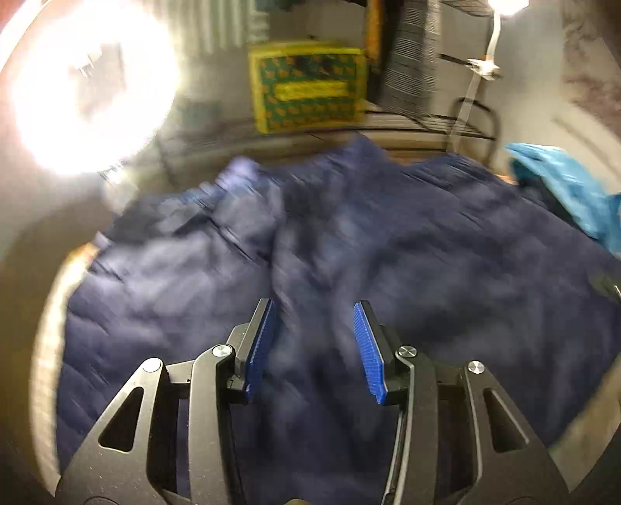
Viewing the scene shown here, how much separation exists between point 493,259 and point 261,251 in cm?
22.3

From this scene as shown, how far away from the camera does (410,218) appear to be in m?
0.218

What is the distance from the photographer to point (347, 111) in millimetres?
669

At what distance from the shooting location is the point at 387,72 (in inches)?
21.83

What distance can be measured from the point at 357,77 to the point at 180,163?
66.7cm

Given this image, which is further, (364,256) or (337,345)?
(364,256)

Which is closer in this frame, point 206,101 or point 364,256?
point 364,256

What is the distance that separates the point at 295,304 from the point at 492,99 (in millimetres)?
1265

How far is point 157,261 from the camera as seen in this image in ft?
0.646

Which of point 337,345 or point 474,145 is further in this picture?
point 474,145

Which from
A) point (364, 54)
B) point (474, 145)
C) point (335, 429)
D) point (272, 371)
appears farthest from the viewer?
point (474, 145)

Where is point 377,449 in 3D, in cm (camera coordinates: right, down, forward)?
(3.6, 10.7, 9.3)

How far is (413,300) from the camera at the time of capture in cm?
15.9

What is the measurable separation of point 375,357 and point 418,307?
0.096m

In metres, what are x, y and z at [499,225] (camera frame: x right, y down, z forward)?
(0.221, -0.029, 0.219)

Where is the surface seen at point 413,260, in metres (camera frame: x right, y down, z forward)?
(0.084, 0.009, 0.184)

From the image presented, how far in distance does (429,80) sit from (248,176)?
2.042 feet

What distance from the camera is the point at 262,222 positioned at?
224 millimetres

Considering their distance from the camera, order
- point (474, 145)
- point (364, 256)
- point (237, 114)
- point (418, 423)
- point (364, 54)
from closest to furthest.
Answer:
point (418, 423), point (364, 256), point (364, 54), point (237, 114), point (474, 145)

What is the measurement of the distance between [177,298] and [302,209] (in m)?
0.142

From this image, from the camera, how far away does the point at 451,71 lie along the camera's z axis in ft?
2.674

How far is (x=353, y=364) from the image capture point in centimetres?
13.2

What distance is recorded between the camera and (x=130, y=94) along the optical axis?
19.93 inches
